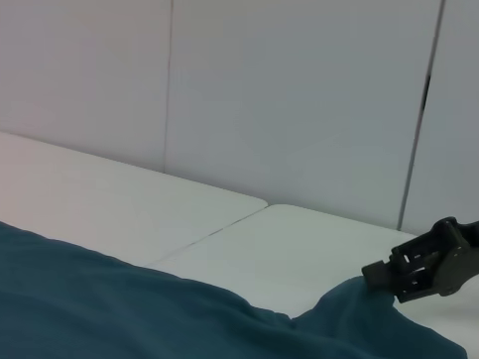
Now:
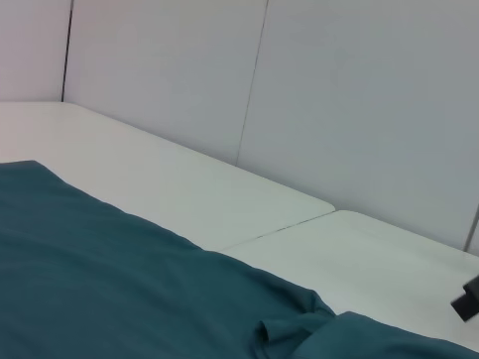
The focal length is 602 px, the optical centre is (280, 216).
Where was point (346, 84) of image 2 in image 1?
[263, 79]
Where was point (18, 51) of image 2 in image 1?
out of view
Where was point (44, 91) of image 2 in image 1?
out of view
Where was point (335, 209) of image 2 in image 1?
[268, 204]
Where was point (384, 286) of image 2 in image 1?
[321, 277]
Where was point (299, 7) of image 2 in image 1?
[206, 5]
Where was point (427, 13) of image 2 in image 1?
[332, 0]
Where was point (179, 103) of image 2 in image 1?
[95, 115]
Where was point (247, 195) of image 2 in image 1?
[177, 202]
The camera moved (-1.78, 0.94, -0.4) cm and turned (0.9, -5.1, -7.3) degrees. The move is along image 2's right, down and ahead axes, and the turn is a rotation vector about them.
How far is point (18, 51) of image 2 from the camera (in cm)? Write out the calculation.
Same point in image 1: out of view, so can't triangulate
Depth by eye ~ 97.9 cm
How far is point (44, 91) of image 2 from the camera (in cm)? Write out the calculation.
Same point in image 1: out of view, so can't triangulate
Depth by eye ~ 104.7 cm
